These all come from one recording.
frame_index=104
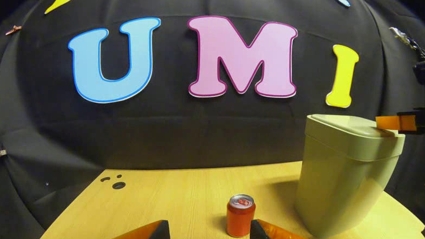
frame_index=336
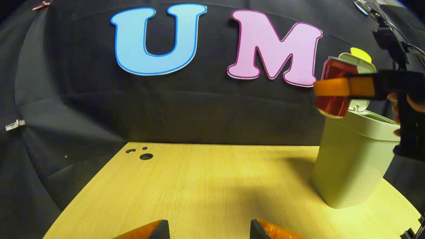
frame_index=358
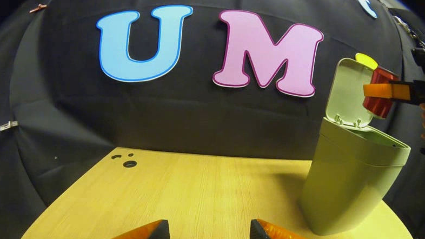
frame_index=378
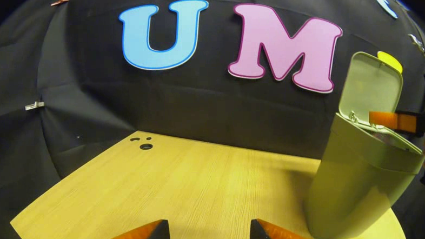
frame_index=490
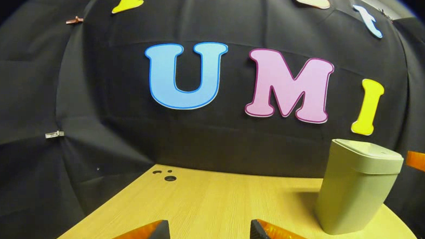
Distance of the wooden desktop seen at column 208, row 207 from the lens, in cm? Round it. Around 51 cm.
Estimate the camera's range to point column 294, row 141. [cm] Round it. That's 68 cm.
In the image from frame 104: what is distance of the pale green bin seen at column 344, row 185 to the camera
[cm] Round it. Maybe 22 cm.
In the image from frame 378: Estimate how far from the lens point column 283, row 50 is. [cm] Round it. Around 48 cm.
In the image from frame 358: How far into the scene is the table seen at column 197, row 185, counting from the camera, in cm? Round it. That's 50 cm.
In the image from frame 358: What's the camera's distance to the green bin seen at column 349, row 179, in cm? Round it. I'd estimate 23 cm.
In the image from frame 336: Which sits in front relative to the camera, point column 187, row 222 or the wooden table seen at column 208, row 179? Point column 187, row 222 sits closer.
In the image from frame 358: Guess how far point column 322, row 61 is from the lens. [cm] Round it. Maybe 50 cm.
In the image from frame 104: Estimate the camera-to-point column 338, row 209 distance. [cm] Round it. The camera is 23 cm from point column 338, row 209.
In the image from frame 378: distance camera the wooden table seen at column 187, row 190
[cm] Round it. Close to 43 cm.
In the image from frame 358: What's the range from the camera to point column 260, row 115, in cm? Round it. Point column 260, row 115 sits about 59 cm away.
